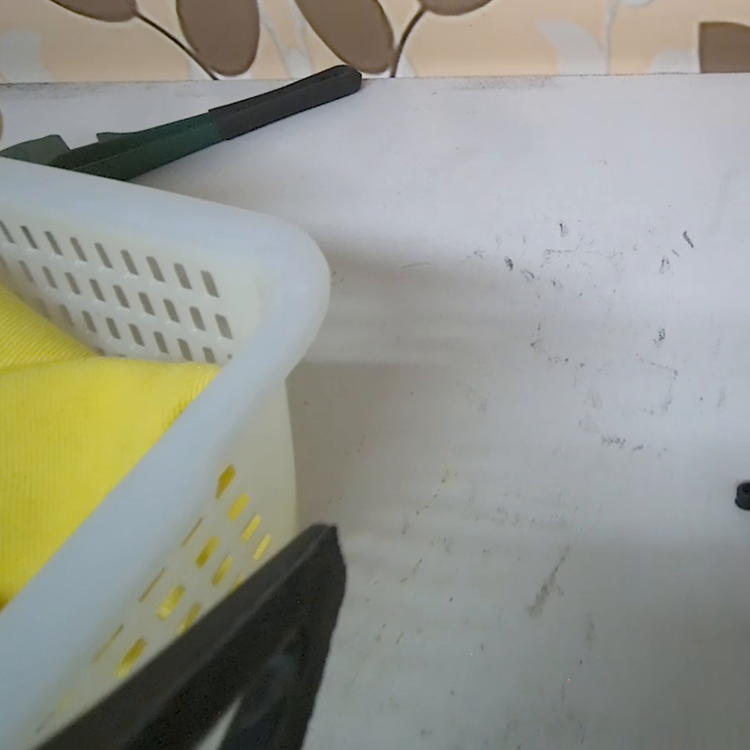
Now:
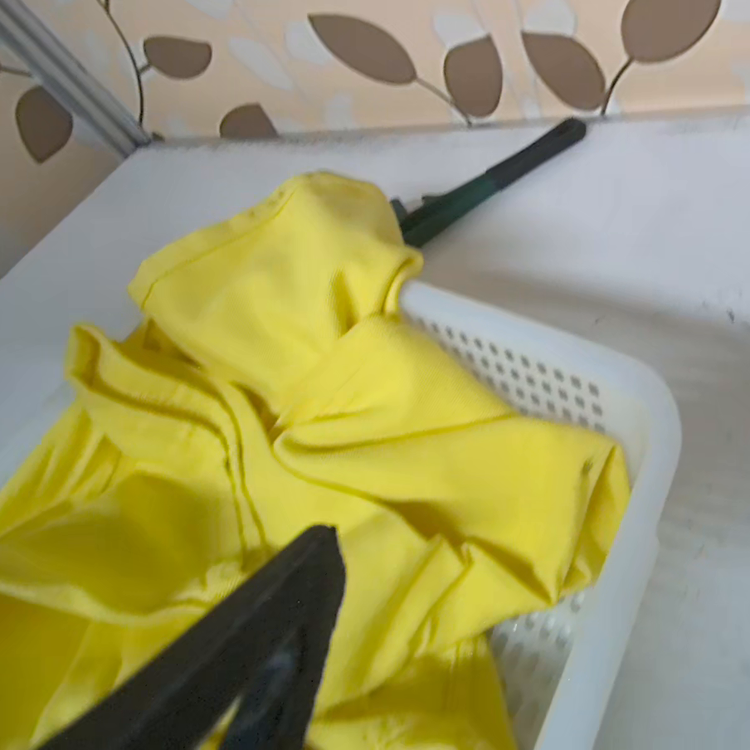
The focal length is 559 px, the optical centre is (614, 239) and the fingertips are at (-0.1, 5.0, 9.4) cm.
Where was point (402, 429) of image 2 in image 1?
out of view
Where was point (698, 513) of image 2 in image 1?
[421, 515]
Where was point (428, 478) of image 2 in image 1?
out of view
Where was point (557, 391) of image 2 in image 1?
[161, 304]
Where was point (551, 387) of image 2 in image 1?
[152, 300]
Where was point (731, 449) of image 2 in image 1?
[485, 421]
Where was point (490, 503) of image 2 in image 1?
out of view
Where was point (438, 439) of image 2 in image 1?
out of view
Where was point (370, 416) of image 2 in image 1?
out of view
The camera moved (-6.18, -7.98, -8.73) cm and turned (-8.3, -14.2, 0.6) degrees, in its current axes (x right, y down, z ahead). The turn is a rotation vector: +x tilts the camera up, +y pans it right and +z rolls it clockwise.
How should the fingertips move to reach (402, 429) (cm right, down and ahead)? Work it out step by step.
Match in image 1: out of view, so can't triangulate
Estimated depth ≈ 29.4 cm
Right of the camera ≈ -11.2 cm
Down from the camera ≈ 9.4 cm
Offset = (right, down, depth) − fingertips = (-11.2, 9.4, 29.4) − (-0.1, 5.0, 9.4) = (-11.1, 4.4, 20.0) cm
Would closing now pinch that exact spot? no
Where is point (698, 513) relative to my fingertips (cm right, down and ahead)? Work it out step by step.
Match in image 1: (421, 515)
Lens distortion: small
Without the rotation = (421, 515) rotated by (8.3, 14.2, -0.6) degrees = (575, 411)
Disparity in x = 575 − 698 = -123 px
Pixels from centre = 575 − 614 = -39 px
Depth = (focal length × move right − pixels from centre × move ahead) / disparity = (559 × (-6.18) − (-39) × (-8.73)) / (-123) = (-3454.62 − 340.47) / (-123) = -3795.09 / (-123) = 30.9 cm
Right of the camera ≈ 4.6 cm
Down from the camera ≈ 14.2 cm
Offset = (right, down, depth) − fingertips = (4.6, 14.2, 30.9) − (-0.1, 5.0, 9.4) = (4.7, 9.2, 21.5) cm
Would closing now pinch that exact spot? no
